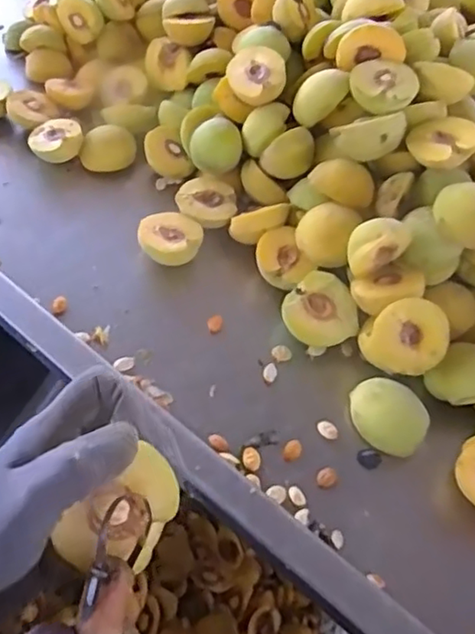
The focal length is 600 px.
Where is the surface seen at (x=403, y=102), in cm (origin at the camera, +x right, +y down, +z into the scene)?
(15.4, -20.0, 55.3)

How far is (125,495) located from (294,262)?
322mm

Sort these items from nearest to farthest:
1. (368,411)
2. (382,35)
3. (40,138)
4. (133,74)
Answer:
(368,411)
(382,35)
(40,138)
(133,74)

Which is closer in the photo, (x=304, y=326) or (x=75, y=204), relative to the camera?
(x=304, y=326)

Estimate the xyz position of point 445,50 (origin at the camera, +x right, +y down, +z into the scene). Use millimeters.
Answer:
(227, -293, 647)

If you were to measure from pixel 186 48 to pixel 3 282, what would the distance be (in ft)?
1.269

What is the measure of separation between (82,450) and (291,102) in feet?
1.497

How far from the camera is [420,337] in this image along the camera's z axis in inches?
19.55

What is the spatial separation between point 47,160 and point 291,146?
0.262 metres

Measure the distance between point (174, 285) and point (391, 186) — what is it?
220mm

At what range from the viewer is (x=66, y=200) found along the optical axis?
616mm

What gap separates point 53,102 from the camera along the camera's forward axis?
2.194 ft

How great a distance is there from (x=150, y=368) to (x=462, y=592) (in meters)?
0.267

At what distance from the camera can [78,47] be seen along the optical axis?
73.9 centimetres

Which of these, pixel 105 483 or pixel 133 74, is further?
pixel 133 74

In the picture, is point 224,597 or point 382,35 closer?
point 382,35

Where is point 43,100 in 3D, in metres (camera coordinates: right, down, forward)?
(-0.227, -0.253, 0.658)

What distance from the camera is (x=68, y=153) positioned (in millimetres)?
623

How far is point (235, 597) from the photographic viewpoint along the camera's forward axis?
0.640 m

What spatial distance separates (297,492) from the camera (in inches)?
18.60

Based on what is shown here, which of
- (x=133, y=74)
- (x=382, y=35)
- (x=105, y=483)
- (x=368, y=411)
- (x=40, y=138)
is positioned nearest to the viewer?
(x=105, y=483)

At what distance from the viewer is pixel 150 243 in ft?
1.821

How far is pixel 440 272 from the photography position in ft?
1.806
